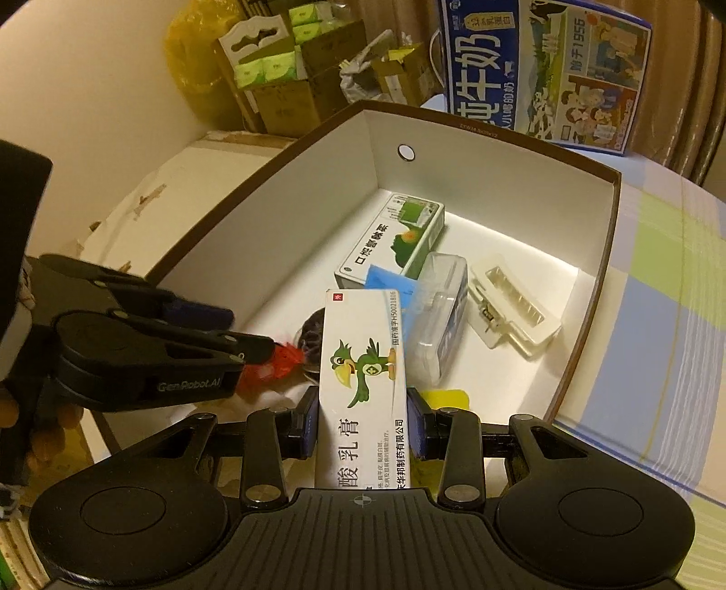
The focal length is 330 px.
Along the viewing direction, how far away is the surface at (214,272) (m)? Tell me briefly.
The surface at (214,272) has a depth from the camera of 0.249 m.
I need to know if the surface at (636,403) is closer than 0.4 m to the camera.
yes
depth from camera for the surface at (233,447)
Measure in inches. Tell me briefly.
In camera coordinates, the surface at (233,447) has a depth of 3.3 in.
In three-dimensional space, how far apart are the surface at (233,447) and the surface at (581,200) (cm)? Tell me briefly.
The straight-line distance between the surface at (233,447) and the surface at (581,200) is 28.0 cm.
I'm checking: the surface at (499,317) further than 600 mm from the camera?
no
